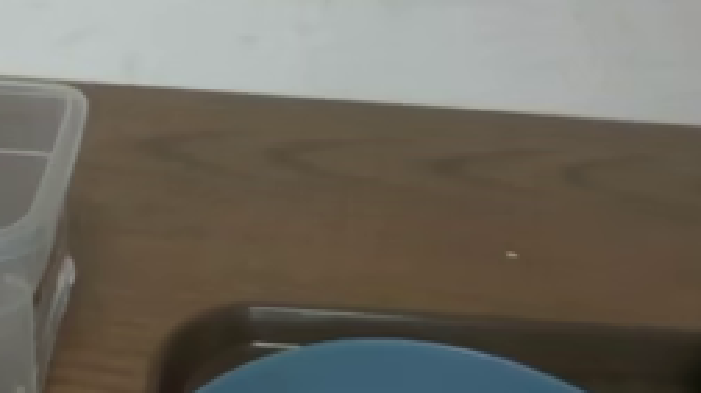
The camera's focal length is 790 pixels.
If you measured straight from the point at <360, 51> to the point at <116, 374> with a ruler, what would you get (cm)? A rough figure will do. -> The distance from the point at <360, 51> to the point at <116, 374> is 35 cm.
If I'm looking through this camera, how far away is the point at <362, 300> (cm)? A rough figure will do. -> The camera is separated from the point at <362, 300> by 41 cm.
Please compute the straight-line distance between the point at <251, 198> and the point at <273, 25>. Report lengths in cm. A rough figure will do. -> In the real scene, the point at <251, 198> and the point at <273, 25> are separated by 17 cm, point to point.
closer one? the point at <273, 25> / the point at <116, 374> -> Of the point at <273, 25> and the point at <116, 374>, the camera is closer to the point at <116, 374>.
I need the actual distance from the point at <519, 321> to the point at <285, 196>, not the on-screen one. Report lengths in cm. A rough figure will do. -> The distance of the point at <519, 321> from the point at <285, 196> is about 16 cm.
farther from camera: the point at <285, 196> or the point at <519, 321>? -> Comparing the point at <285, 196> with the point at <519, 321>, the object at greater depth is the point at <285, 196>.
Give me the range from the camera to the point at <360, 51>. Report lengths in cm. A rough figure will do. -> The point at <360, 51> sits 61 cm from the camera.
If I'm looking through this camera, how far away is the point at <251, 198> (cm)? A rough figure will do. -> Measured from the camera, the point at <251, 198> is 48 cm away.
